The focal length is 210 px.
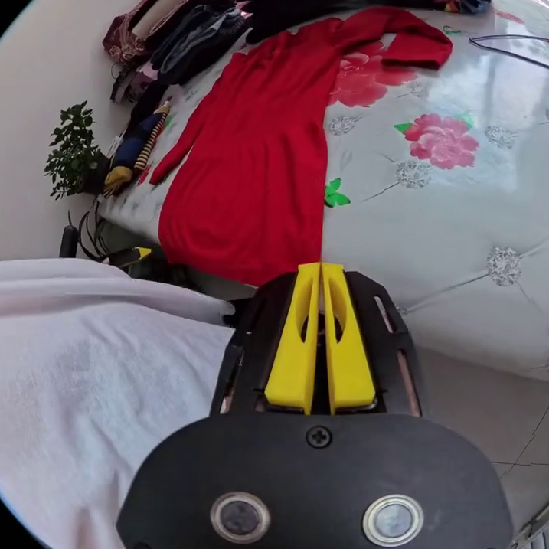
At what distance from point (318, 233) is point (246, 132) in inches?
9.13

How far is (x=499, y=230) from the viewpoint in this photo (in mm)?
108

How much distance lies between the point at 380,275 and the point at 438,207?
80mm

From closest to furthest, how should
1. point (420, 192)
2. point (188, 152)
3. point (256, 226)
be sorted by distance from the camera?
1. point (420, 192)
2. point (256, 226)
3. point (188, 152)

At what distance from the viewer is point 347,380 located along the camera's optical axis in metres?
0.06

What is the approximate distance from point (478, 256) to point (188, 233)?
37.4 centimetres

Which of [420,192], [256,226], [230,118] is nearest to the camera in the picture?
[420,192]

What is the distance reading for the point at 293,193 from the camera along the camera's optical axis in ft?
0.75

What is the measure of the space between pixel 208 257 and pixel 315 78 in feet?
1.03

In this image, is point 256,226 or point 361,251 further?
point 256,226

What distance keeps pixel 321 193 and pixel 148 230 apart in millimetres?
426

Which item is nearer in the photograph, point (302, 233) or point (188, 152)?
point (302, 233)

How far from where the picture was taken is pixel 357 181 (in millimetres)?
188

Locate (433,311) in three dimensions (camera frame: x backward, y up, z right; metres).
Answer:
(-0.137, -0.030, 0.124)

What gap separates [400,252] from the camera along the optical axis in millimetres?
157

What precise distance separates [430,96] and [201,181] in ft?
1.18

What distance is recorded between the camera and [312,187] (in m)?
0.21

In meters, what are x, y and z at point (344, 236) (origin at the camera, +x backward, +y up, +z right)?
(-0.188, 0.035, 0.063)

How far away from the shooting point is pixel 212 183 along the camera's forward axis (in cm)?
32.3

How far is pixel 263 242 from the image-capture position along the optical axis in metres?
0.25

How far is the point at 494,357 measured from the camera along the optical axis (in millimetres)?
103

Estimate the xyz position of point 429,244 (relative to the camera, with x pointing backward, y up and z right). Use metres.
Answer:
(-0.143, 0.024, 0.125)

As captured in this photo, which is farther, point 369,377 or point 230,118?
point 230,118
